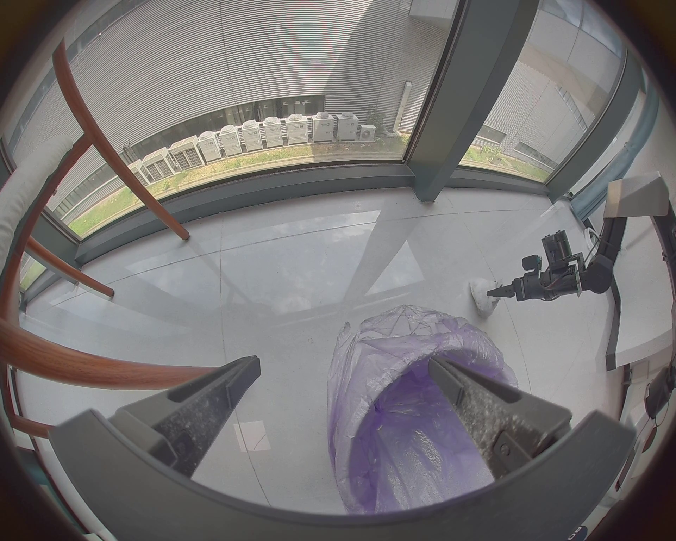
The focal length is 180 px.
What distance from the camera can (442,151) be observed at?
0.416 meters

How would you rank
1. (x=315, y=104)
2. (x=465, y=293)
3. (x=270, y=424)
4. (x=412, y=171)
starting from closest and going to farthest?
(x=270, y=424), (x=315, y=104), (x=465, y=293), (x=412, y=171)

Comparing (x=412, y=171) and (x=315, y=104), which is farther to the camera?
(x=412, y=171)

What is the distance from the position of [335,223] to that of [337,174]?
162 mm

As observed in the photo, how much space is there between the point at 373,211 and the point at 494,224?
1.734 feet

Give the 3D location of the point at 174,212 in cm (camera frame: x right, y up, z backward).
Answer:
(-48.2, 17.5, -41.5)

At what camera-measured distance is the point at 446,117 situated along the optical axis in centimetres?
35.0

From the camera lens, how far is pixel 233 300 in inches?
15.44

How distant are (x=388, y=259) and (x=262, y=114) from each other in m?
0.497

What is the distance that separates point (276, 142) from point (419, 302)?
575 millimetres

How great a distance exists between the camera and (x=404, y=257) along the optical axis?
48.0cm

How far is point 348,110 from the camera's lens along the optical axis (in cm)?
39.8

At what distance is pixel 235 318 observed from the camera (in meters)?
0.376

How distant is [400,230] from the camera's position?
516mm

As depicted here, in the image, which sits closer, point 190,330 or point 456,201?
point 190,330

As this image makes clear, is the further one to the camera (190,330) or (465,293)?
(465,293)

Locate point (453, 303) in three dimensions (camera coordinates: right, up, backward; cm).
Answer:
(30.8, -8.4, -44.2)

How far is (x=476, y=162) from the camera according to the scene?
0.654m

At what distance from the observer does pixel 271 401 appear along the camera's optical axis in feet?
1.042

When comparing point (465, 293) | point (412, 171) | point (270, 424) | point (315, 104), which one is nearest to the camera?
point (270, 424)

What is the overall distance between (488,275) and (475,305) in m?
0.134

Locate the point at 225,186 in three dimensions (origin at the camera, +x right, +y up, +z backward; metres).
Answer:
(-0.336, 0.253, -0.466)

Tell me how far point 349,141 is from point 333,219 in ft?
0.829
